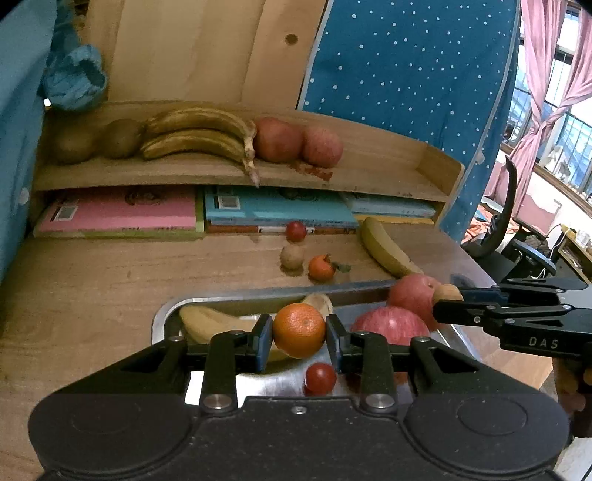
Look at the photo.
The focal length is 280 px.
Operator: Depth of the cherry tomato at [320, 377] from the viewer?
Robot: Roughly 188 mm.
Operator: I want the one farther from the camera, the surface at [145, 296] or the wooden shelf at [370, 173].
Robot: The wooden shelf at [370, 173].
Operator: Depth to the tangerine at [321, 267], please.
Robot: Roughly 291 mm.
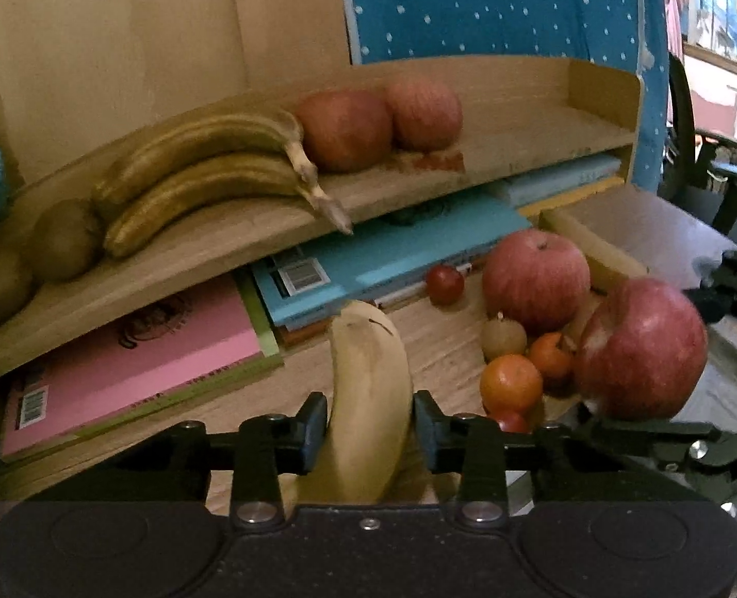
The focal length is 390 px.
Operator: Depth of the wooden counter at [438, 350] from the viewer?
Robot: Roughly 225 mm.
Operator: I want the one farther from the camera, the yellow banana at [369, 396] or the surface at [568, 133].
Robot: The surface at [568, 133].
Operator: Depth to the big red apple at [642, 347], please.
Robot: Roughly 111 mm.
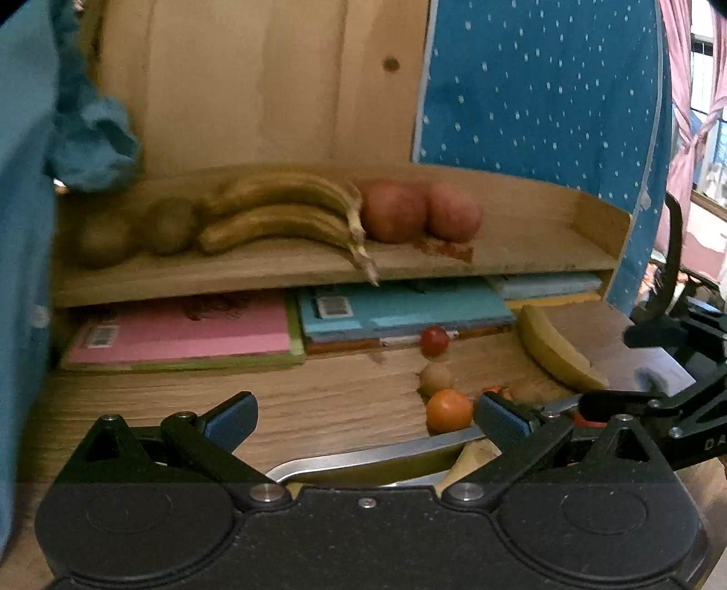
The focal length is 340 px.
Operator: Depth of the surface at [195, 164] from the viewer?
Robot: Roughly 298 mm.
Operator: I want the one farther from the camera, the surface at [538, 236] or the blue book at [405, 311].
Robot: The surface at [538, 236].
Operator: Depth to the pink book at [186, 331], please.
Robot: Roughly 262 mm.
